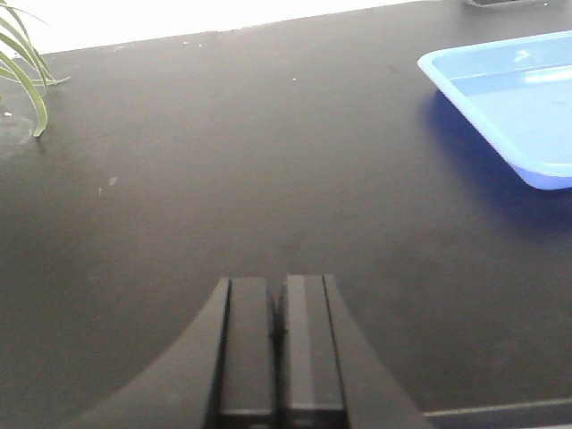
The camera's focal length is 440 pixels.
(1) Which has the lower depth value, pixel [492, 357] or pixel [473, 163]?
Solution: pixel [492, 357]
(2) Locate a shallow blue plastic tray and estimate the distance from the camera (cm). Write "skip" for anything that's not in the picture.
Solution: [478, 121], 36.9 centimeters
(3) Can the camera see the matte black counter right now? Return a boolean.
Solution: true
(4) Determine the distance from pixel [140, 409] to pixel [202, 96]. Give it in cm. Just the number.
Solution: 53.8
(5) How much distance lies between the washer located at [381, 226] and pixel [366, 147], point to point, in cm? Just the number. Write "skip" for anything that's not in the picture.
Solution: skip
